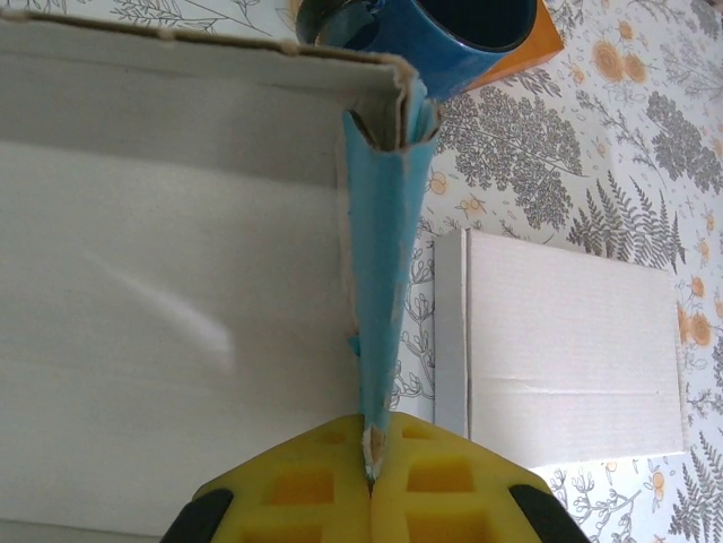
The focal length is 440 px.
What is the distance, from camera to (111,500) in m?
0.156

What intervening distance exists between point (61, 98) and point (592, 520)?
368 mm

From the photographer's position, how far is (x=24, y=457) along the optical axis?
5.87 inches

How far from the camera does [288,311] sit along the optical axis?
0.558ft

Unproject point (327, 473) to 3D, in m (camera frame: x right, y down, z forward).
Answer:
(-0.006, 0.032, 0.071)

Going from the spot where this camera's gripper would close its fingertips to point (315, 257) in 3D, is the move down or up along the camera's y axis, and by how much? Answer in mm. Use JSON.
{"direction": "up", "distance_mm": 41}

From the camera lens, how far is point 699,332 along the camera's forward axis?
39.0 centimetres

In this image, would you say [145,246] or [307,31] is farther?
[307,31]

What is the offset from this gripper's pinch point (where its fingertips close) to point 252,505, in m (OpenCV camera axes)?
(-0.017, -0.003, -0.032)

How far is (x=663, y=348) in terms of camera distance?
1.013 ft

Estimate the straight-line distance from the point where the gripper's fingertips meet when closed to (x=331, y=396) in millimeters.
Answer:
86

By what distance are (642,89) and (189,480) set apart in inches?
19.12

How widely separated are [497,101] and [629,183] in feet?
0.504

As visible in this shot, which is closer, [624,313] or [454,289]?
[454,289]

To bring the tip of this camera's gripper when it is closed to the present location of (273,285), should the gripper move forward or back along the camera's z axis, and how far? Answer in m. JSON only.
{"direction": "forward", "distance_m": 0.075}

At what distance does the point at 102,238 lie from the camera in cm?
15.3

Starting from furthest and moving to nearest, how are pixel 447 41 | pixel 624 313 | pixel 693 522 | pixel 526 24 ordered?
pixel 693 522 → pixel 624 313 → pixel 526 24 → pixel 447 41

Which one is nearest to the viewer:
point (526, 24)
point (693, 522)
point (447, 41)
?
point (447, 41)

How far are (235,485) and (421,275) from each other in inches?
8.15

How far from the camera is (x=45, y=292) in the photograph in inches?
5.87

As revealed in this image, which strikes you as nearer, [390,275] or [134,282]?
[390,275]

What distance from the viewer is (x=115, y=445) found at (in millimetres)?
156

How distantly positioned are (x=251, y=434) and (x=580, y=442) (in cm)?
19.4

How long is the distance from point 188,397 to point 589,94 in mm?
388

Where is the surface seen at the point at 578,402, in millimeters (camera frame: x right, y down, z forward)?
(127, 78, 261)

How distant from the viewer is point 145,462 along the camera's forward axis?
0.158 m

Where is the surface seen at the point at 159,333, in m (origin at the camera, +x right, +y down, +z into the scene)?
(-0.074, 0.022, 0.158)
